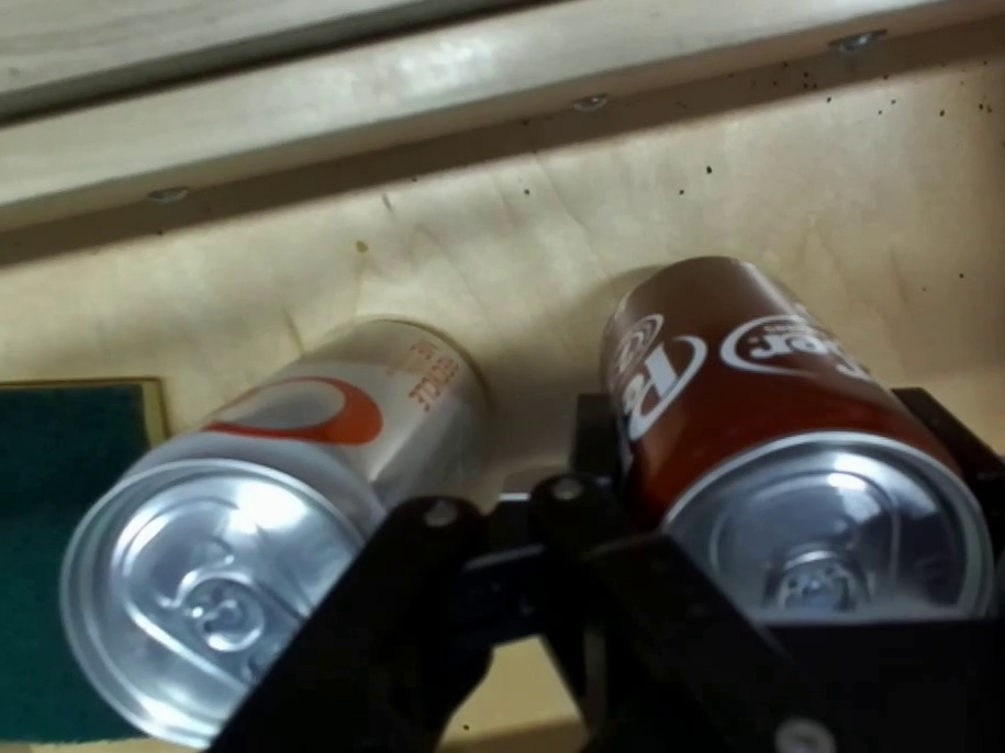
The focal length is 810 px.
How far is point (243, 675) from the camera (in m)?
0.14
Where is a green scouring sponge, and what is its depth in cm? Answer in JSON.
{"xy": [13, 452], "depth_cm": 23.4}
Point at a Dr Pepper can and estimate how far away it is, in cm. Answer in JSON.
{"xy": [790, 474], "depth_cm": 12.3}
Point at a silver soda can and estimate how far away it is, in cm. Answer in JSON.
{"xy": [219, 540], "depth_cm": 13.2}
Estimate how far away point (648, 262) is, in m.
0.23
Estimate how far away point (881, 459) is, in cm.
12.3
